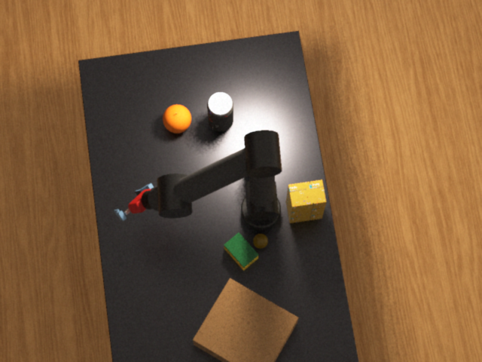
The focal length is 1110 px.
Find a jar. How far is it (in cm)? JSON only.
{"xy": [220, 111], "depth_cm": 319.9}
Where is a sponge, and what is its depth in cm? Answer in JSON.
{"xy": [241, 251], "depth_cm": 317.3}
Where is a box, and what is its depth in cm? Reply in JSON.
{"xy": [306, 201], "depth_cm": 308.7}
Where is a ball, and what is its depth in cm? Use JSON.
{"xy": [260, 240], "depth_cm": 318.1}
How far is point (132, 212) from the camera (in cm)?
301.2
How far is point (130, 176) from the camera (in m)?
3.283
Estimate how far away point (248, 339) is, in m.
3.056
